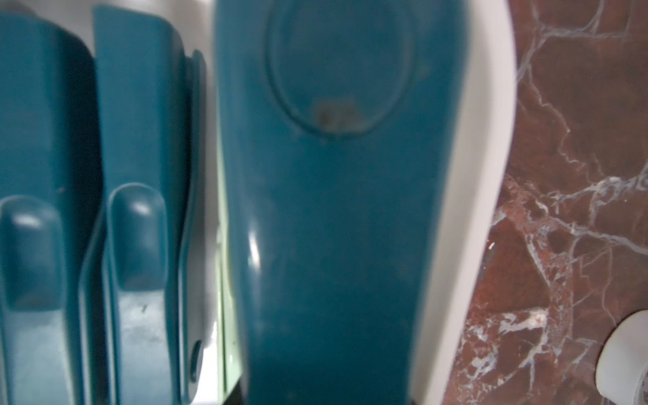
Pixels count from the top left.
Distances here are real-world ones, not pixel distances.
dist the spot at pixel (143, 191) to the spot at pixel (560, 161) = 0.249 meters
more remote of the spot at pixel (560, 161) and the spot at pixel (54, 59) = the spot at pixel (560, 161)
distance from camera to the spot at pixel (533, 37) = 0.140 meters
